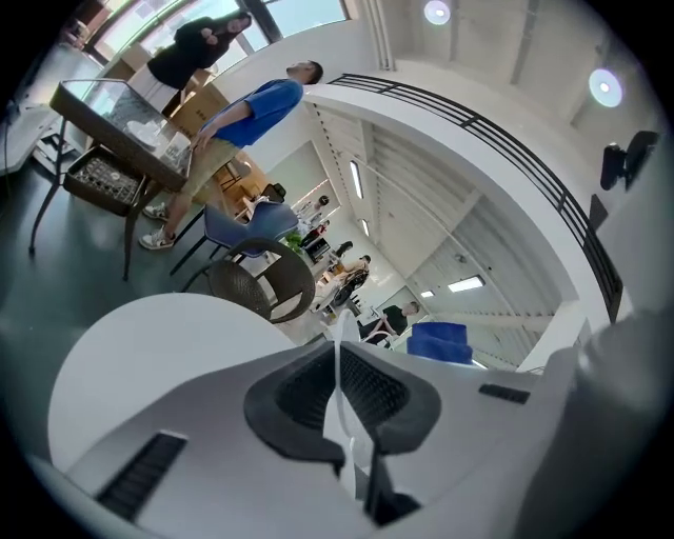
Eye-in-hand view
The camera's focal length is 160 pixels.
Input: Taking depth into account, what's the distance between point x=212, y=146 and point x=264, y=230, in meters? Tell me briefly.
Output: Measured in 3D, the distance from point x=212, y=146 to point x=264, y=230 is 0.66 meters.
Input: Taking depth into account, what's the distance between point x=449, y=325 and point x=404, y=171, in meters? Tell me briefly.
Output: Measured in 3D, the distance from point x=449, y=325 to point x=404, y=171 is 2.90 meters.
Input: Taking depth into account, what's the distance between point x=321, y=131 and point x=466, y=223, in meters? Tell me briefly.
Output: Measured in 3D, the distance from point x=321, y=131 to point x=466, y=223 is 4.03 meters.
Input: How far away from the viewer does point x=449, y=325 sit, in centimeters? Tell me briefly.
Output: The z-distance from the camera to point x=449, y=325 is 17 centimeters.
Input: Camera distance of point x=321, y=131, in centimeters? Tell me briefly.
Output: Along the camera's viewing axis, point x=321, y=131 is 344 centimeters out.
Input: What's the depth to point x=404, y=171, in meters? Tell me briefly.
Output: Seen from the camera, point x=404, y=171 lies at a depth of 2.30 meters.
